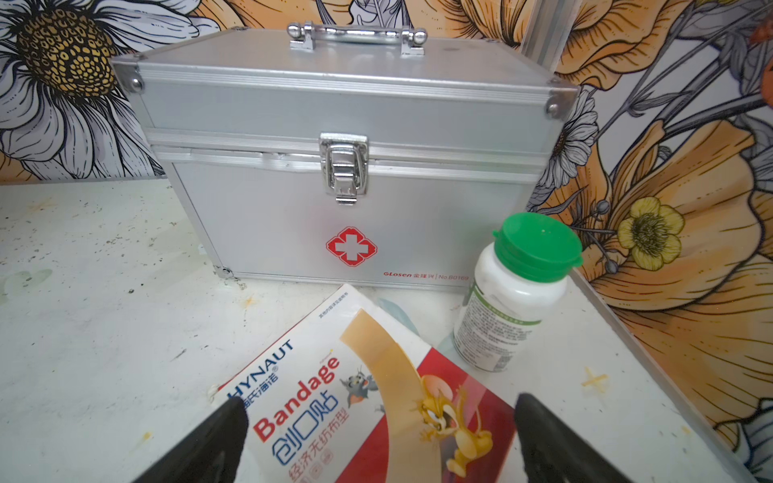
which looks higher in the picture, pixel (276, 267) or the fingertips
Pixel (276, 267) is higher in the picture.
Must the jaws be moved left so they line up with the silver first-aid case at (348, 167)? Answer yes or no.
yes
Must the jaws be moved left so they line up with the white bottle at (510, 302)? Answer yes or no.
no
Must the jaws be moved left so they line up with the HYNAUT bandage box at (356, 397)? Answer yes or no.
yes
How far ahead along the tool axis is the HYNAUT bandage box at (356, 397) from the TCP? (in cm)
The HYNAUT bandage box at (356, 397) is 3.6 cm ahead.
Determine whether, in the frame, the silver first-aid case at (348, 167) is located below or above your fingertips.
The silver first-aid case at (348, 167) appears above the fingertips in the frame.
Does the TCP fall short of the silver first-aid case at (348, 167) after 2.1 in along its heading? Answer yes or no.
yes
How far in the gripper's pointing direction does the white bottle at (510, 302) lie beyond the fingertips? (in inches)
2.4 in along the approach axis.
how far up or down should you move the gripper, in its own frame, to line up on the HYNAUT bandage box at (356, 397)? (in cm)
The TCP, moving up or down in the gripper frame to center on the HYNAUT bandage box at (356, 397), needs to go 4.3 cm down.
